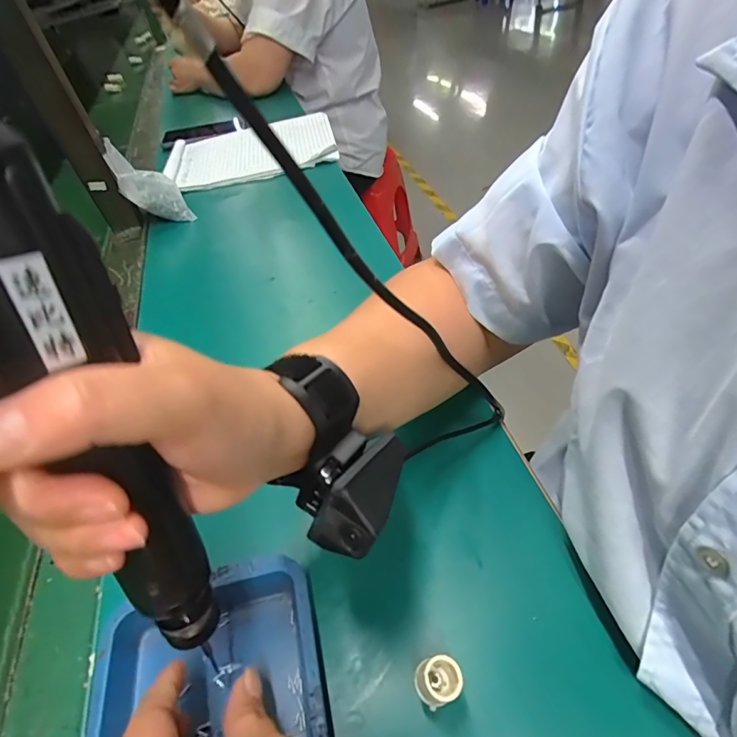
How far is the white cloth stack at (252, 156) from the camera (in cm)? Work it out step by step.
Opposite edges: (163, 172), (334, 137)
Physical size ≈ 31.6 cm
Apparent size = √((334 − 163)² + (172 − 137)²) = 175 px
Focal length ≈ 450 px
Depth = focal length × physical size ÷ apparent size = 450 × 31.6 ÷ 175 = 81.3 cm
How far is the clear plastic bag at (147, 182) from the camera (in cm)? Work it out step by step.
Opposite edges: (103, 156), (197, 217)
Physical size ≈ 16.6 cm
Apparent size = √((197 − 103)² + (217 − 156)²) = 112 px
Depth = focal length × physical size ÷ apparent size = 450 × 16.6 ÷ 112 = 66.7 cm
